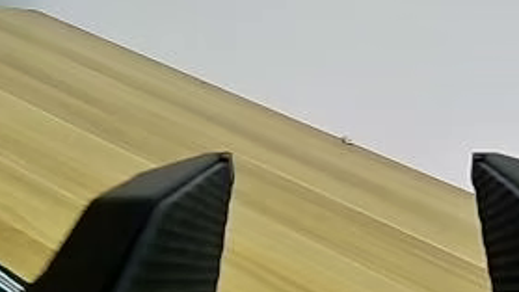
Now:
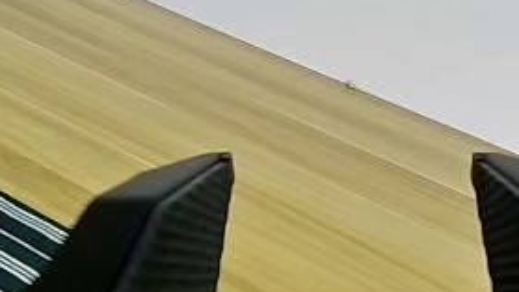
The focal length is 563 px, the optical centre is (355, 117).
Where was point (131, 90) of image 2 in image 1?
[127, 154]
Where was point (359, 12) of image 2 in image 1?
[355, 70]
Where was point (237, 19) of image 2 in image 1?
[235, 76]
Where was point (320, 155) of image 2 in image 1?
[314, 218]
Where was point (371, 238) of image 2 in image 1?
out of view
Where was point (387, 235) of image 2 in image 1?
out of view
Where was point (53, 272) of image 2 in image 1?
on the gripper
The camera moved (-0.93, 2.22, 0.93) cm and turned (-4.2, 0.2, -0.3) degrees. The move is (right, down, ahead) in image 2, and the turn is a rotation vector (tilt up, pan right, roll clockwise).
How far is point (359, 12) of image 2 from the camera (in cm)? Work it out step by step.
Same point in image 1: (355, 70)
Lens distortion: small
Without the rotation = (355, 70) rotated by (4.2, -0.2, 0.3) degrees = (353, 28)
Shift in y = 28 - 12 = 16 px
Pixels from centre = 28 - 117 = -89 px
Depth = (focal length · move down - pixels from centre · move ahead) / shift = (563 · 2.22 - (-89) · 0.93) / 16 = (1249.86 - (-82.77)) / 16 = 1332.63 / 16 = 83.3 cm
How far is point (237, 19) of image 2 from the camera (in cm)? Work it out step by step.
Same point in image 1: (235, 76)
Lens distortion: small
Without the rotation = (235, 76) rotated by (4.2, -0.2, 0.3) degrees = (232, 34)
Shift in y = 34 - 19 = 15 px
Pixels from centre = 34 - 117 = -83 px
Depth = (focal length · move down - pixels from centre · move ahead) / shift = (563 · 2.22 - (-83) · 0.93) / 15 = (1249.86 - (-77.19)) / 15 = 1327.05 / 15 = 88.5 cm
